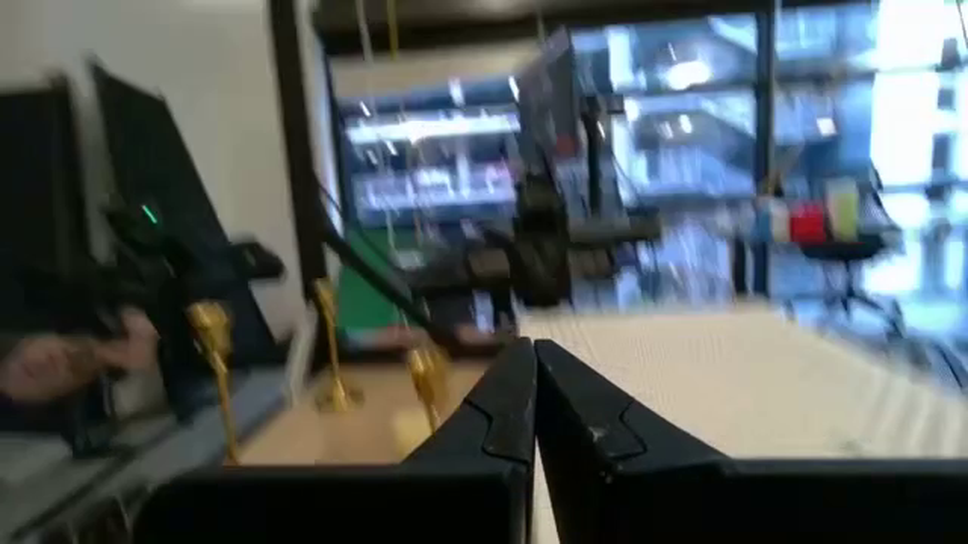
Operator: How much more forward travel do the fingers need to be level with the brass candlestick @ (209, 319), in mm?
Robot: About 262 millimetres
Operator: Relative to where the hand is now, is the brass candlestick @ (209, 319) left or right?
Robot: Left
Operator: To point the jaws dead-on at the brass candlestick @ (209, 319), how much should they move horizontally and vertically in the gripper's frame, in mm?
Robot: Left 243 millimetres, down 119 millimetres
